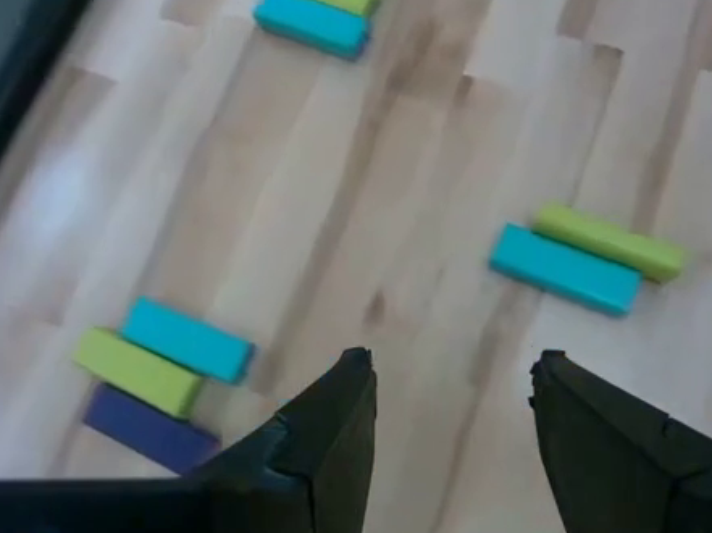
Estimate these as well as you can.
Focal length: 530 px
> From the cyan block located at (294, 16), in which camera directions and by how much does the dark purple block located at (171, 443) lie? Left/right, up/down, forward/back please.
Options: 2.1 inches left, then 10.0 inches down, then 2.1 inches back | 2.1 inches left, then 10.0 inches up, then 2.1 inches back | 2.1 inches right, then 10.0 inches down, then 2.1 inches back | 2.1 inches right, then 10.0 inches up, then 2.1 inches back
2.1 inches left, then 10.0 inches down, then 2.1 inches back
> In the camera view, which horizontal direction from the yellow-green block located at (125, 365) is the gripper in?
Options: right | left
right
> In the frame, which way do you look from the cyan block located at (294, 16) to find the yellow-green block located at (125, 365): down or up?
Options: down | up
down
